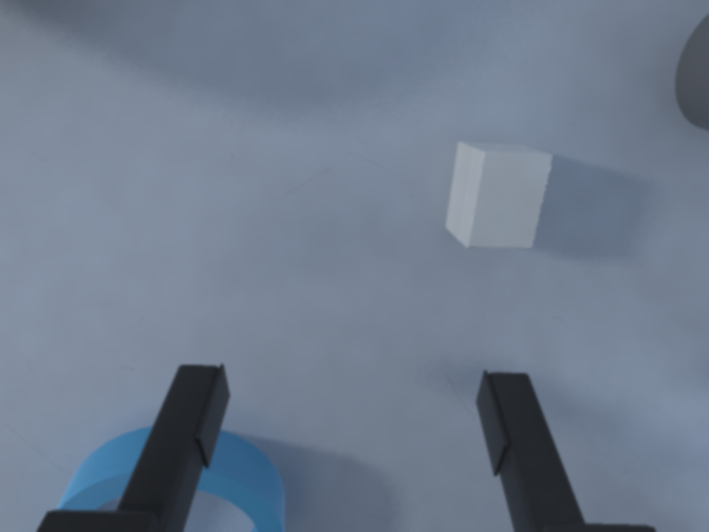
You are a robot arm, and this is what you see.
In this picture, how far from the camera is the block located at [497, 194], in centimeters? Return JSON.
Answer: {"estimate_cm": 15.0}
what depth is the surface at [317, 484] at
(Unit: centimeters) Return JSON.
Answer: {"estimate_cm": 22.1}
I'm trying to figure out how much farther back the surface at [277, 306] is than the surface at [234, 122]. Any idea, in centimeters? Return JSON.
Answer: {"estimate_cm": 2.9}
